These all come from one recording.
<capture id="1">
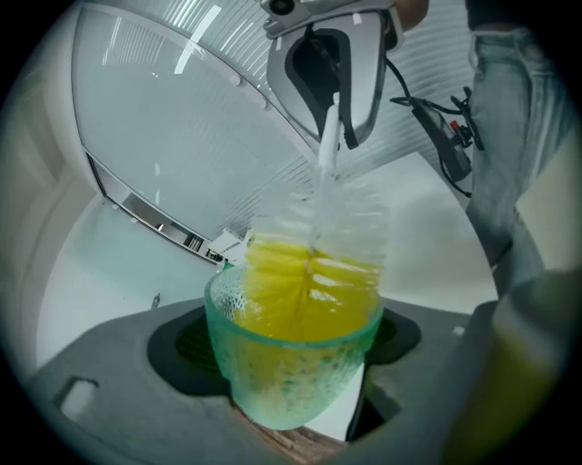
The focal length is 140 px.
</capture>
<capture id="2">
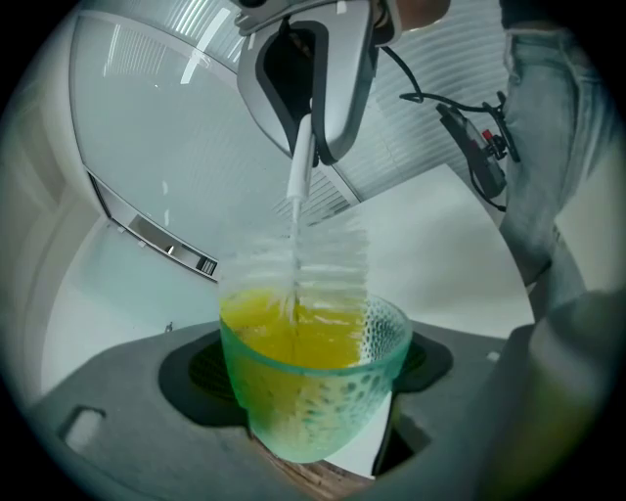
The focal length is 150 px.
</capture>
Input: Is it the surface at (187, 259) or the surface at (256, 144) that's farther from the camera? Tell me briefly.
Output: The surface at (187, 259), I'd say.
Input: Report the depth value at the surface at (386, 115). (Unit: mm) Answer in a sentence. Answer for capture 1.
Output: The surface at (386, 115) sits about 274 mm away.
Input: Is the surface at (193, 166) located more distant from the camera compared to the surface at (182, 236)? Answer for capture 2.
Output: No.
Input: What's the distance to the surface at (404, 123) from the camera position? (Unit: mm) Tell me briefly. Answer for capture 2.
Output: 277 mm, roughly.
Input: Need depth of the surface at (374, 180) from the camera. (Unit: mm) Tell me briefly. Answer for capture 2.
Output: Close to 426 mm.
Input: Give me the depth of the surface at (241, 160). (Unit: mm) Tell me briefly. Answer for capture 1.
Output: Approximately 475 mm.
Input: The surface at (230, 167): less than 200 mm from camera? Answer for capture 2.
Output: No.
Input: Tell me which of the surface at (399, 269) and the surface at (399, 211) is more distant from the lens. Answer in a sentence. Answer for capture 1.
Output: The surface at (399, 211) sits farther back.
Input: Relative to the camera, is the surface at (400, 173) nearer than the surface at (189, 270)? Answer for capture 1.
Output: Yes.
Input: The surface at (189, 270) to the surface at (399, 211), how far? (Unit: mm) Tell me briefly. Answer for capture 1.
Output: Somewhere around 2278 mm.
